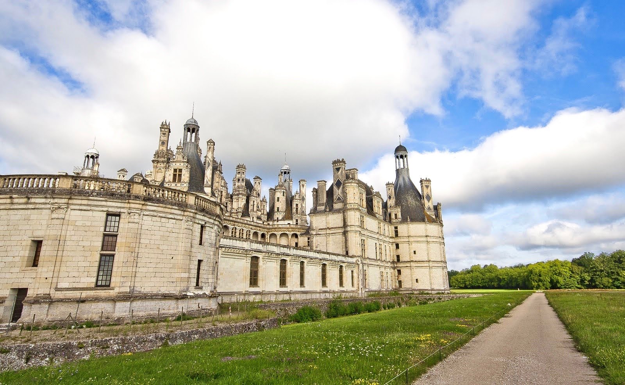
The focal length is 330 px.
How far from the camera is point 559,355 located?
12219 millimetres

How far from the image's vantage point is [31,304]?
14.7m

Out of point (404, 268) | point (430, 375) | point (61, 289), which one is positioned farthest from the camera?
point (404, 268)

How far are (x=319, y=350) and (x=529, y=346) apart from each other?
349 inches

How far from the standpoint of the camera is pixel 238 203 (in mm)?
61531

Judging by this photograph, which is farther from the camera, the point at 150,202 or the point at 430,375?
the point at 150,202

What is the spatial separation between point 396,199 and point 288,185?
23.6m

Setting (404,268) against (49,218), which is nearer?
(49,218)

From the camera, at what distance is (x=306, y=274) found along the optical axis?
38719 mm

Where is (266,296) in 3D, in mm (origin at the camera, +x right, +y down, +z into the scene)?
(-4471, 10084, 32625)

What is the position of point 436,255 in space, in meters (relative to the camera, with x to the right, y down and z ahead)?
(22.79, 11.45, 61.34)

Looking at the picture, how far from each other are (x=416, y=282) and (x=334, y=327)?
4562cm

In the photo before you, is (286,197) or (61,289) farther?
(286,197)

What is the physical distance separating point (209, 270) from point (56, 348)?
10450mm

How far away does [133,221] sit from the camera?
17.2 metres

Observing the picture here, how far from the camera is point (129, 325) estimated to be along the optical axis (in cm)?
1514

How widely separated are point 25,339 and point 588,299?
46968mm

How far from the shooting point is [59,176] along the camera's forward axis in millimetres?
16469

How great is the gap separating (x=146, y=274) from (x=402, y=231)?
170ft

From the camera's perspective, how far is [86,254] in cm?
1608

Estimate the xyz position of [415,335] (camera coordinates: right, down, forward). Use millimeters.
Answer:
(4651, 6442, 15133)

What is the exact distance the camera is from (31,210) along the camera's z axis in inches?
626

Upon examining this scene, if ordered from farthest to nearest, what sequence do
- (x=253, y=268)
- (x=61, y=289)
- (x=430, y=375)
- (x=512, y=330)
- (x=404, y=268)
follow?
(x=404, y=268) → (x=253, y=268) → (x=512, y=330) → (x=61, y=289) → (x=430, y=375)
